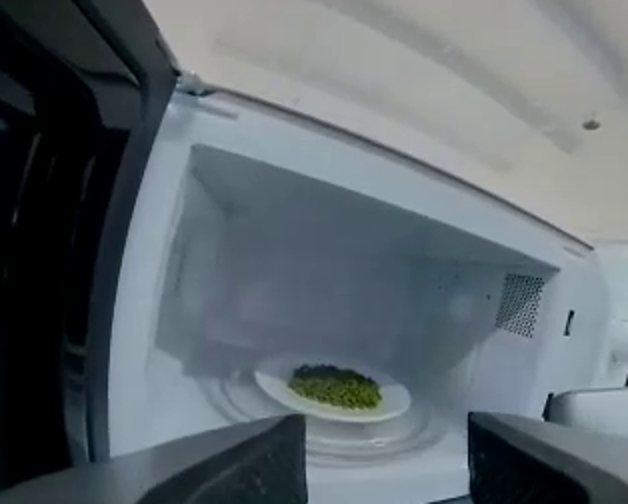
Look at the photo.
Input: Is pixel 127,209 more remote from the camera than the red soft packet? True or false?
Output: I can't find the red soft packet in this picture.
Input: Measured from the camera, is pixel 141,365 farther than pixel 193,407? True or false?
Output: false
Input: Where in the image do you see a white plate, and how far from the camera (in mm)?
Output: 335,401, 258 mm
